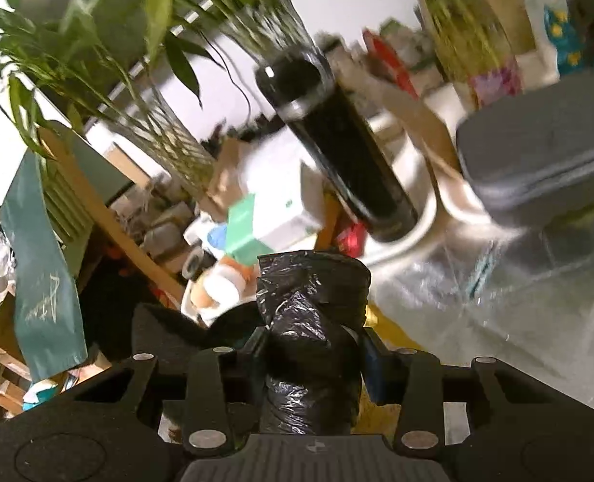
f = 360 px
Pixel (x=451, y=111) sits 497 millimeters from the camera.
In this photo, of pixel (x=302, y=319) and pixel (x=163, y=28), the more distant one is pixel (x=163, y=28).
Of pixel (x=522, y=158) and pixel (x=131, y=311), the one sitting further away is pixel (x=131, y=311).
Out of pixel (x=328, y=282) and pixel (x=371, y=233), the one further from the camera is pixel (x=371, y=233).
